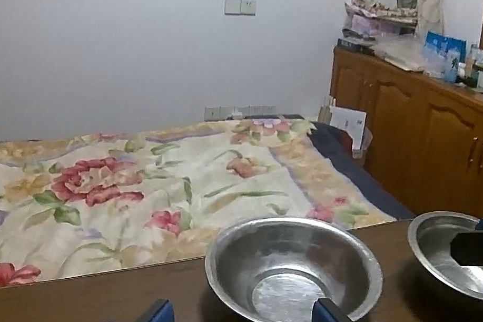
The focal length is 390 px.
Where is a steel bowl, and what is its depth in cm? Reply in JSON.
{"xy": [269, 269], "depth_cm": 31.7}
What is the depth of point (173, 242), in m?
0.802
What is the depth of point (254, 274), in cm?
31.0
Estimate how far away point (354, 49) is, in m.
1.877
